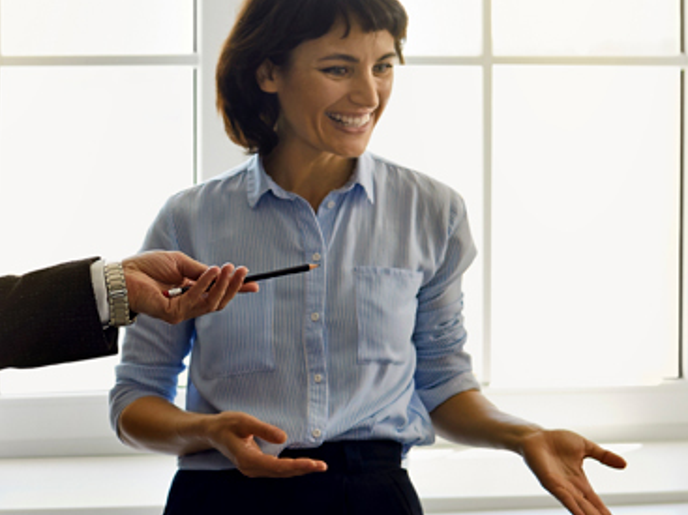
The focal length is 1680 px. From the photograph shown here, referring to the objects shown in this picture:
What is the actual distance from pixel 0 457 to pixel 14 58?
722 millimetres

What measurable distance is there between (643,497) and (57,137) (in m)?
1.18

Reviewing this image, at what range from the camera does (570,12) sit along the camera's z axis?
10.8ft

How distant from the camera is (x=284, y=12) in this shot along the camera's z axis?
2063 millimetres

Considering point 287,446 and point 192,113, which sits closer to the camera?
point 287,446

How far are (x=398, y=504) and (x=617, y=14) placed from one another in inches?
62.4

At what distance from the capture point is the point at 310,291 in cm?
204

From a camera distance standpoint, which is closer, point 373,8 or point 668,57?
point 373,8

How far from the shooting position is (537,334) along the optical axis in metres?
3.31

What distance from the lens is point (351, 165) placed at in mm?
2131

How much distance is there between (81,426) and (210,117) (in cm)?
61

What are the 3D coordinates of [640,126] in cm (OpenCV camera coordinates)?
(55, -25, 334)

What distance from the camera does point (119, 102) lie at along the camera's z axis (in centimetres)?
304

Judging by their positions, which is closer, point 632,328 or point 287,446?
point 287,446

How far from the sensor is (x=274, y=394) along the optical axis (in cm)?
201

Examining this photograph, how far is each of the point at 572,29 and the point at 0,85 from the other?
1.09 meters

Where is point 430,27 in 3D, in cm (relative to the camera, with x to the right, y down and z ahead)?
(15, -43, 322)

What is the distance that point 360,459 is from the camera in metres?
1.99

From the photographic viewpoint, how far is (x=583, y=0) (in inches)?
130

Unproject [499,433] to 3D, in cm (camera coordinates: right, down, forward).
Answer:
(18, 21, 207)

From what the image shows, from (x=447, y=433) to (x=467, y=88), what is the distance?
1.23 metres
